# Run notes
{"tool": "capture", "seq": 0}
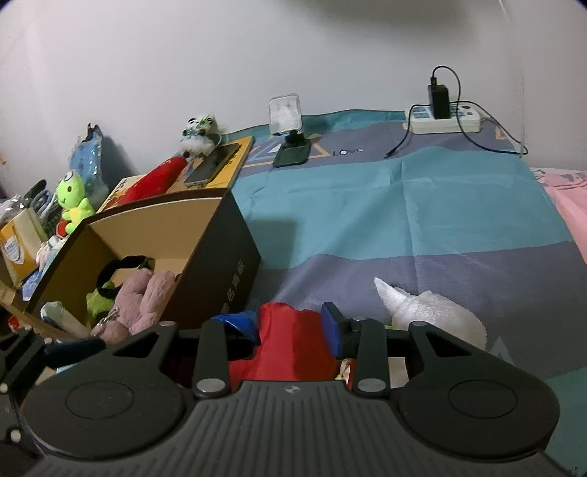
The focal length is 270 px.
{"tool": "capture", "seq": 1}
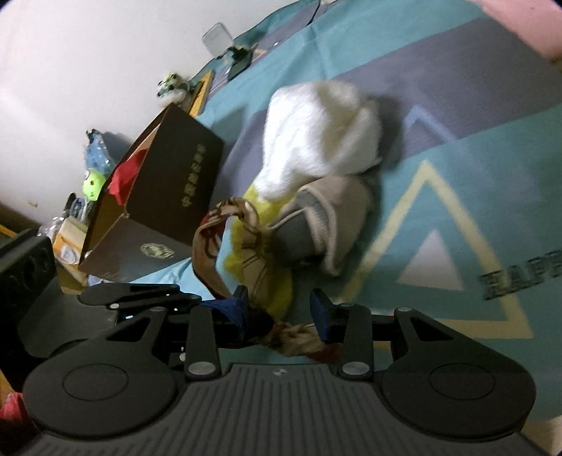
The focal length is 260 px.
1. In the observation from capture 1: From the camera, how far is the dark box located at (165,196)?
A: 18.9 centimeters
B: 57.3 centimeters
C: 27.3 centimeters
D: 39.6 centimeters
C
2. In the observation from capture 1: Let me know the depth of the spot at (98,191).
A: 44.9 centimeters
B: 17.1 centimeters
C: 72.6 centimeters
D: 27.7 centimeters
C
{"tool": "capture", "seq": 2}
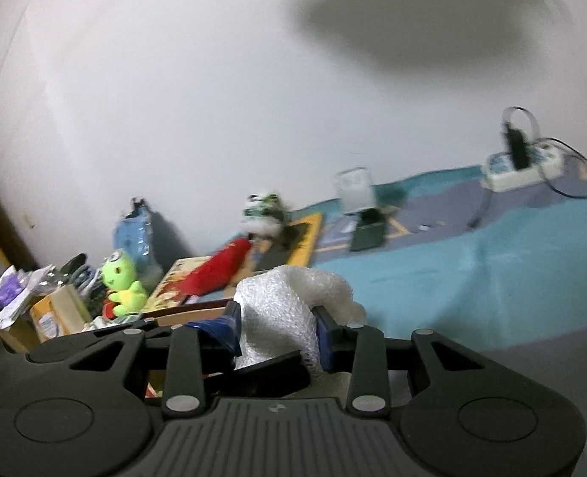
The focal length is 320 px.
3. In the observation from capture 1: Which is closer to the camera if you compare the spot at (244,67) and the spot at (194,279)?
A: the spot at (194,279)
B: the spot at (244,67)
A
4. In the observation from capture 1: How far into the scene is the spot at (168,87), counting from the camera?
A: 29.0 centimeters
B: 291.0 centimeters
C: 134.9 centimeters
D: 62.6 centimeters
D
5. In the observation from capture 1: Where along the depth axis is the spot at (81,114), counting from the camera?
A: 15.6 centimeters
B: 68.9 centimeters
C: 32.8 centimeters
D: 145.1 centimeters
B
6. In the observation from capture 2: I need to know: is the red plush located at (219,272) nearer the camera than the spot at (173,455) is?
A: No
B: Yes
A
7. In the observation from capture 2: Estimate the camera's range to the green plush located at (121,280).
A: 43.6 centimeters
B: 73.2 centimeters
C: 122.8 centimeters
B
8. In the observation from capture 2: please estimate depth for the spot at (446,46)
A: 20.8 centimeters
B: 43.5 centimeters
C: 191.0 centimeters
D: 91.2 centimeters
B
